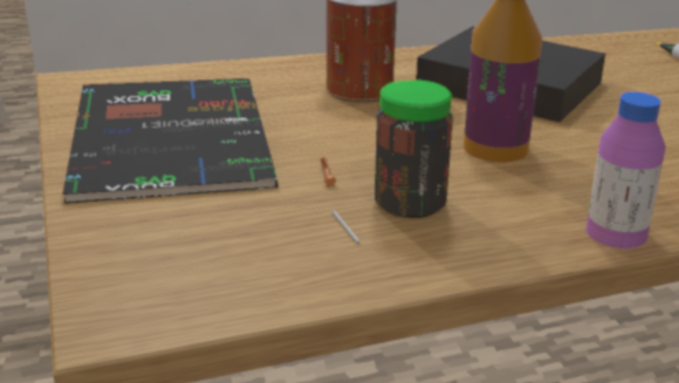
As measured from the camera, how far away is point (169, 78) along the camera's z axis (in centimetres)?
97.6

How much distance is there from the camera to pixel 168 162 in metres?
0.768

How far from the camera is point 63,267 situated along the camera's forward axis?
637mm

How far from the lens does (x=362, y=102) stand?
925 millimetres

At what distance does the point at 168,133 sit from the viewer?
2.698 feet

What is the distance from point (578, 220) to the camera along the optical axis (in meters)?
0.701

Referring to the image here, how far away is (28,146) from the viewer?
7.649ft

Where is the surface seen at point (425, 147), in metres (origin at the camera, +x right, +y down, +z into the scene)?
(0.067, -0.034, 0.667)

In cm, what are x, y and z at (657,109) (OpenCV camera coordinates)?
(23.6, -6.1, 62.2)

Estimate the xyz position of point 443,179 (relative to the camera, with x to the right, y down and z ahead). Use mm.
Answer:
(84, -10, 692)

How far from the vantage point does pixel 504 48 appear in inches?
29.46

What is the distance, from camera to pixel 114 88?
92.2cm
